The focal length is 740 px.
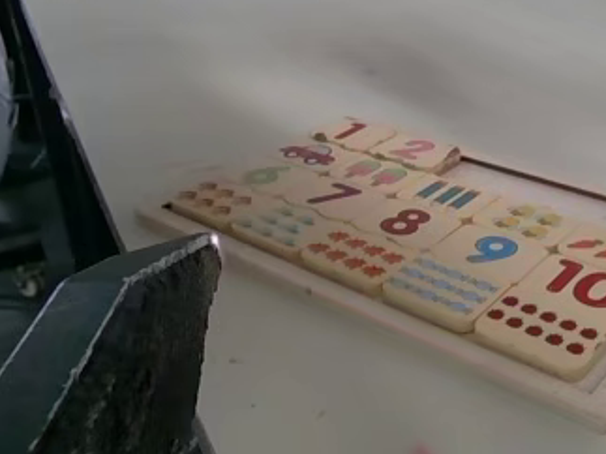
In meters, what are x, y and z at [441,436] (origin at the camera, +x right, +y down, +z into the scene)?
(0.036, 0.054, 0.186)

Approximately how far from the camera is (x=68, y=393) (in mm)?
64

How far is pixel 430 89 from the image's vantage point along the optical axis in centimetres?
41.9

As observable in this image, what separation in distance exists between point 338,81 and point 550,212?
20.0 centimetres

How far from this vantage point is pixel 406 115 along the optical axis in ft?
1.268

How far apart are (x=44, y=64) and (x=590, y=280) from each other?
0.427m

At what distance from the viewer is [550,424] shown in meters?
0.184

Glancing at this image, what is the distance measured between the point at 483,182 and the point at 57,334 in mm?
258

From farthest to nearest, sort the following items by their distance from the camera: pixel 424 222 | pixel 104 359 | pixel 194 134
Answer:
pixel 194 134, pixel 424 222, pixel 104 359

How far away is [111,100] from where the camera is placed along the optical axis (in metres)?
0.439

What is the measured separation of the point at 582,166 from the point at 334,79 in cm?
17.8

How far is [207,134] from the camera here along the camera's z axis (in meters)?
0.383

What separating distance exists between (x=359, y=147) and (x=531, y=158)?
80 mm

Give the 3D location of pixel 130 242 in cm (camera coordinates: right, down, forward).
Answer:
(-6.4, 0.6, 28.7)

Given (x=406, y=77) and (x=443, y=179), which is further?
(x=406, y=77)

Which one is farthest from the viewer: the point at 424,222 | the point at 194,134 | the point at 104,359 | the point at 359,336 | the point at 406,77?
the point at 406,77

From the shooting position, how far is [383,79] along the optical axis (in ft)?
1.437

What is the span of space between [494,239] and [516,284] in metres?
0.029

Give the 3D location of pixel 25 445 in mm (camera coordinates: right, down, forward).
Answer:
(-21, 17, 60)

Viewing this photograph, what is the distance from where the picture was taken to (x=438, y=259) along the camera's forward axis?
0.251 metres

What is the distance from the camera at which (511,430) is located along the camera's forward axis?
0.607ft

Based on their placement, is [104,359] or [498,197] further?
[498,197]
